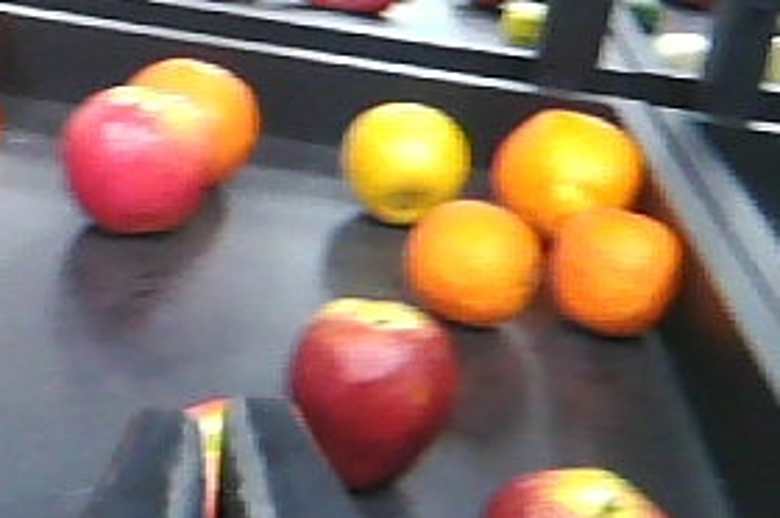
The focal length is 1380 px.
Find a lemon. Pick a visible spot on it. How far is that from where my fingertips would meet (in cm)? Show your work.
Where the fingertips would meet: at (219, 497), depth: about 12.0 cm
Lemon: at (402, 157), depth: about 91.8 cm
Ahead = object depth - fingertip depth = 91.8 - 12.0 = 79.8 cm
Right of the fingertips: about 12.4 cm
Down from the fingertips: about -2.7 cm
Straight-line distance = sqrt(ahead^2 + right^2 + down^2) = sqrt(79.8^2 + 12.4^2 + (-2.7)^2) = 80.8 cm
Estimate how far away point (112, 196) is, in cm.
84.5
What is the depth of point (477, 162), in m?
1.093
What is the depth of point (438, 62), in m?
1.179
